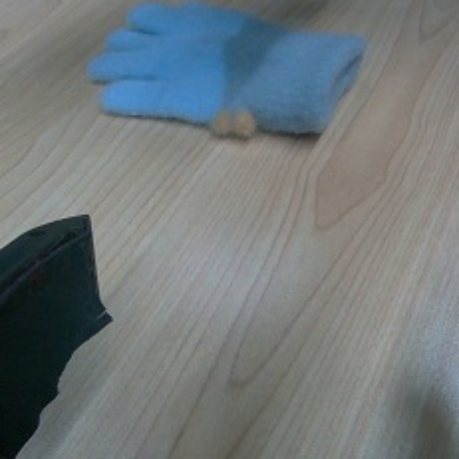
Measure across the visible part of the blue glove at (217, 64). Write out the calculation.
Real span ≈ 12.2 cm
Edges: (106, 52), (353, 80)
Apparent span = √((353 - 106)² + (80 - 52)²) = 249 px
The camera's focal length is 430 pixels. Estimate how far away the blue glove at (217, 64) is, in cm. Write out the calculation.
Distance = focal length · real span / apparent span = 430 · 12.2 / 249 = 21.1 cm
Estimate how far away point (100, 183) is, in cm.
16.9
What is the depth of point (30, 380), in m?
0.062
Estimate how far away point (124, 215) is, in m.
0.158
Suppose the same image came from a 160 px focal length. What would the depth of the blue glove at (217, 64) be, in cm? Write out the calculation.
Distance = focal length · real span / apparent span = 160 · 12.2 / 249 = 7.8 cm
